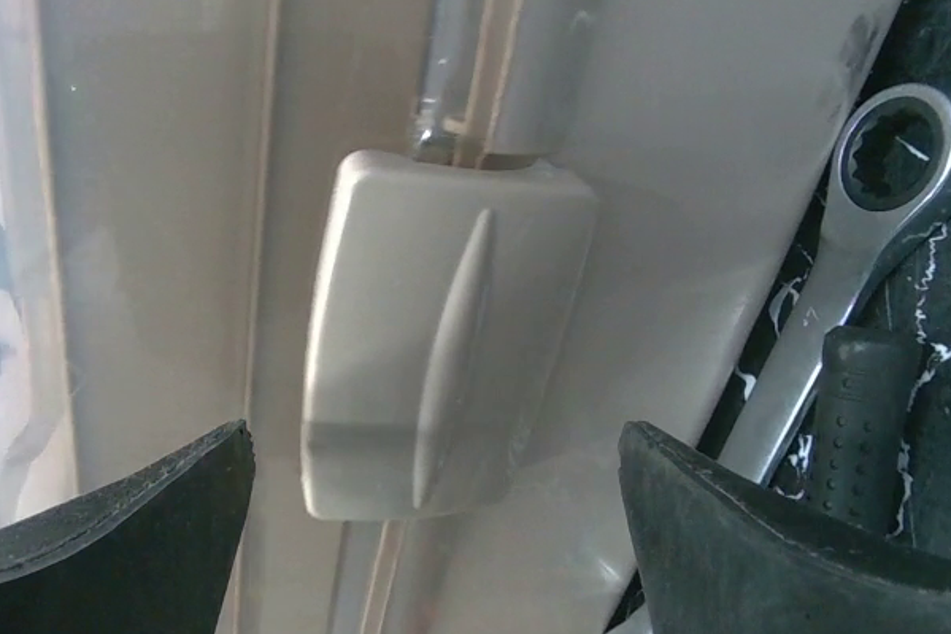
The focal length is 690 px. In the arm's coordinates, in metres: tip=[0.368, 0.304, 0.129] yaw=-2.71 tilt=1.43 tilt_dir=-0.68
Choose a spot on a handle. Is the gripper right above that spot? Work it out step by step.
Handle: at (869, 355)
Where the gripper would land: (802, 441)
Error right in the picture ~ 0.027 m
Error up in the picture ~ 0.017 m
Picture right, in the arm's axes = (cos(yaw), sin(yaw)) = (cos(-2.71), sin(-2.71)) = (-0.908, -0.418)
Picture up, in the arm's axes = (-sin(yaw), cos(yaw)) = (0.418, -0.908)
Move = error right * picture right + error up * picture up = 0.027 * (-0.908, -0.418) + 0.017 * (0.418, -0.908) = (-0.017, -0.027) m
Target = tip + move = (0.368, 0.304) + (-0.017, -0.027) = (0.351, 0.277) m
Length of the move = sqrt((-0.017)**2 + (-0.027)**2) = 0.032 m
Lined up (within 0.02 m)? 0.032 >= 0.02, so no
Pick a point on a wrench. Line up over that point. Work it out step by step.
Wrench: at (910, 148)
Where the gripper would land: (802, 441)
Error right in the picture ~ 0.039 m
Error up in the picture ~ 0.066 m
Picture right, in the arm's axes = (cos(yaw), sin(yaw)) = (cos(-2.71), sin(-2.71)) = (-0.908, -0.418)
Picture up, in the arm's axes = (-sin(yaw), cos(yaw)) = (0.418, -0.908)
Move = error right * picture right + error up * picture up = 0.039 * (-0.908, -0.418) + 0.066 * (0.418, -0.908) = (-0.008, -0.076) m
Target = tip + move = (0.368, 0.304) + (-0.008, -0.076) = (0.360, 0.228) m
Length of the move = sqrt((-0.008)**2 + (-0.076)**2) = 0.076 m
Lined up already (within 0.02 m)? 0.076 >= 0.02, so no
